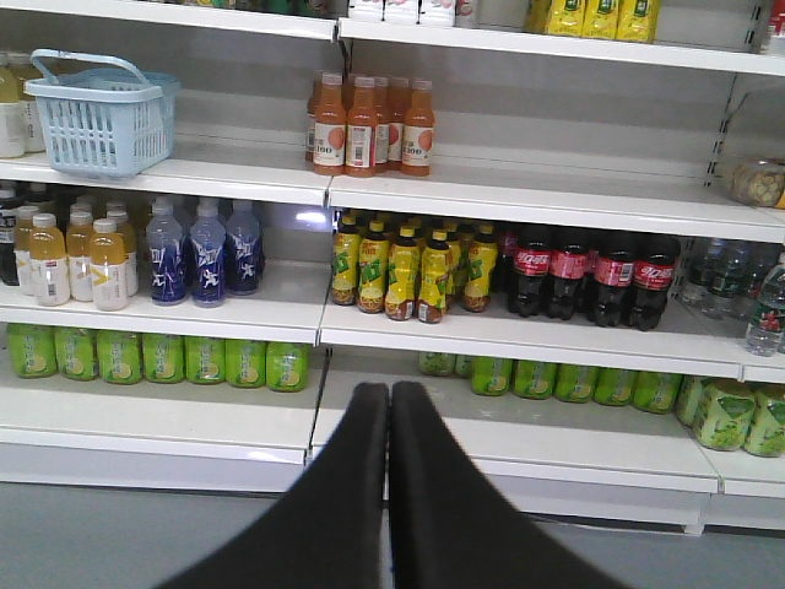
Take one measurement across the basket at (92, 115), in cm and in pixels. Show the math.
True size ≈ 25.0 cm
Opposite edges: (38, 109), (173, 124)
Size in the image = √((173 − 38)² + (124 − 109)²) = 136 px
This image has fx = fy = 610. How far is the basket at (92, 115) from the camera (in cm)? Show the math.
Depth = focal length × true size ÷ size in the image = 610 × 25.0 ÷ 136 = 112.1 cm
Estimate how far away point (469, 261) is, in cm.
119.6
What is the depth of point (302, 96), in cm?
143.4
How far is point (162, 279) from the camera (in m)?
1.290
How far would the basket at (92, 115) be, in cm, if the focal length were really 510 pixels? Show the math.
Depth = focal length × true size ÷ size in the image = 510 × 25.0 ÷ 136 = 93.8 cm
